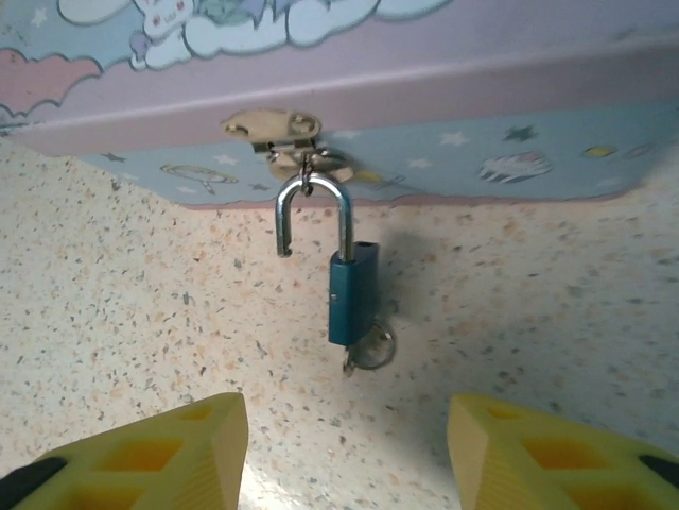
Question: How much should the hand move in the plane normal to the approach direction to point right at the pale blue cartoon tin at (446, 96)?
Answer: 1.7 cm right / 6.6 cm up.

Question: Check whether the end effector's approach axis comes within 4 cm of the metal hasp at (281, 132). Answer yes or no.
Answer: No.

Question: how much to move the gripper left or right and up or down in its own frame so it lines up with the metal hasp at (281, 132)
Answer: 1.4 cm left / 5.7 cm up.

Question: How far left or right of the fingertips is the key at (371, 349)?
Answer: 0.8 cm right.

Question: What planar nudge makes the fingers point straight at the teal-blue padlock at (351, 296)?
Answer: 0.1 cm right / 1.3 cm up.

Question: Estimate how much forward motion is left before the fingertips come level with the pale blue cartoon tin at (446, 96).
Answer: 0.9 cm.

